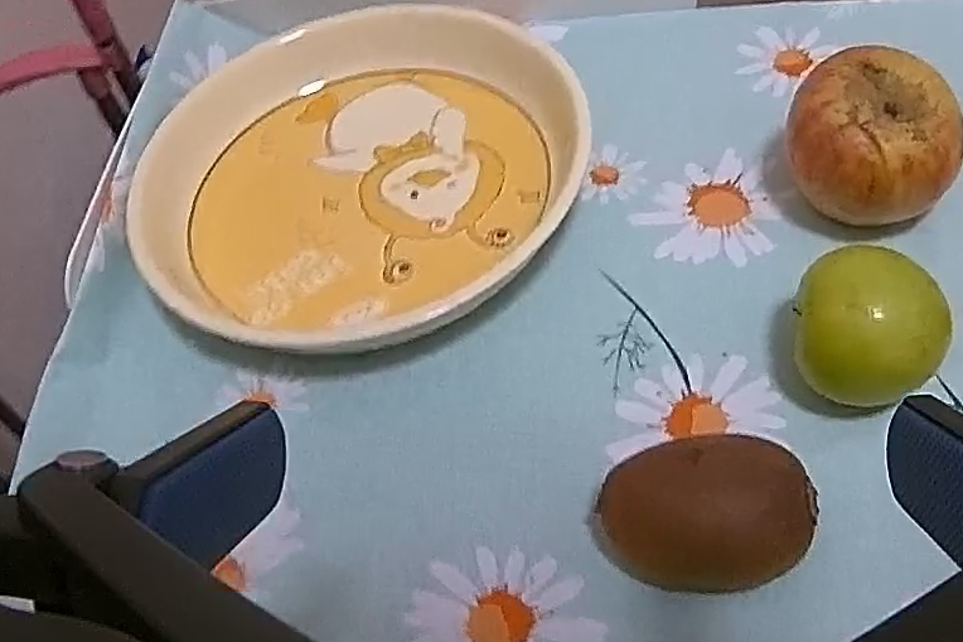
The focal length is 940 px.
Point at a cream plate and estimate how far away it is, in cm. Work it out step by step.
Position in the image: (363, 170)
Endpoints: (142, 277), (578, 85)
Size in the image = √((578 − 142)² + (277 − 85)²) = 476 px
True size ≈ 19.7 cm
Depth = focal length × true size ÷ size in the image = 940 × 19.7 ÷ 476 = 38.9 cm
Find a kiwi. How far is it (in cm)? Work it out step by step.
Position in the image: (700, 512)
Endpoints: (595, 513), (816, 513)
Size in the image = 816 − 595 = 221 px
True size ≈ 6.7 cm
Depth = focal length × true size ÷ size in the image = 940 × 6.7 ÷ 221 = 28.5 cm
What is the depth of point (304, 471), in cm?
31.6
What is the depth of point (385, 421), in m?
0.330
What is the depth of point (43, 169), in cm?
102.4
